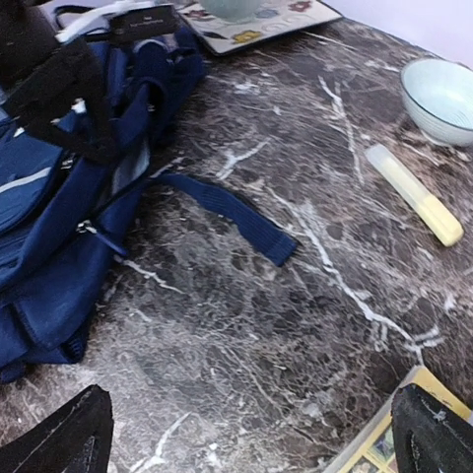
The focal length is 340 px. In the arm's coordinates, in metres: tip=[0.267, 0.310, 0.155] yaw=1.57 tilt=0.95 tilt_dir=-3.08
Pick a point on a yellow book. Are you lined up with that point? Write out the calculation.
Yellow book: pixel (369, 453)
Where the gripper would land if it went straight down: (273, 407)
Error right in the image ≈ 0.064 m
Error up in the image ≈ -0.037 m
Image right, in the arm's axes = (cos(yaw), sin(yaw)) = (cos(1.57), sin(1.57)) = (0.001, 1.000)
Image up, in the arm's axes = (-sin(yaw), cos(yaw)) = (-1.000, 0.001)
Move = error right × image right + error up × image up = 0.064 × (0.001, 1.000) + (-0.037) × (-1.000, 0.001) = (0.037, 0.064) m
Target = tip + move = (0.267, 0.310) + (0.037, 0.064) = (0.304, 0.374) m
Distance to move = √(0.037² + 0.064²) = 0.074 m
Lined up (within 0.02 m)? 0.074 ≥ 0.02, so no
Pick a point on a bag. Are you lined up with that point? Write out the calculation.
Bag: pixel (0, 253)
Where the gripper would land if it went straight down: (273, 407)
Error right in the image ≈ -0.204 m
Error up in the image ≈ 0.094 m
Image right, in the arm's axes = (cos(yaw), sin(yaw)) = (cos(1.57), sin(1.57)) = (0.001, 1.000)
Image up, in the arm's axes = (-sin(yaw), cos(yaw)) = (-1.000, 0.001)
Move = error right × image right + error up × image up = -0.204 × (0.001, 1.000) + 0.094 × (-1.000, 0.001) = (-0.094, -0.204) m
Target = tip + move = (0.267, 0.310) + (-0.094, -0.204) = (0.173, 0.106) m
Distance to move = √((-0.094)² + (-0.204)²) = 0.225 m
Lined up (within 0.02 m)? 0.225 ≥ 0.02, so no
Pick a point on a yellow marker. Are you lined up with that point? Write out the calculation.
Yellow marker: pixel (432, 211)
Where the gripper would land if it went straight down: (273, 407)
Error right in the image ≈ 0.142 m
Error up in the image ≈ 0.144 m
Image right, in the arm's axes = (cos(yaw), sin(yaw)) = (cos(1.57), sin(1.57)) = (0.001, 1.000)
Image up, in the arm's axes = (-sin(yaw), cos(yaw)) = (-1.000, 0.001)
Move = error right × image right + error up × image up = 0.142 × (0.001, 1.000) + 0.144 × (-1.000, 0.001) = (-0.144, 0.142) m
Target = tip + move = (0.267, 0.310) + (-0.144, 0.142) = (0.123, 0.452) m
Distance to move = √((-0.144)² + 0.142²) = 0.202 m
Lined up (within 0.02 m)? 0.202 ≥ 0.02, so no
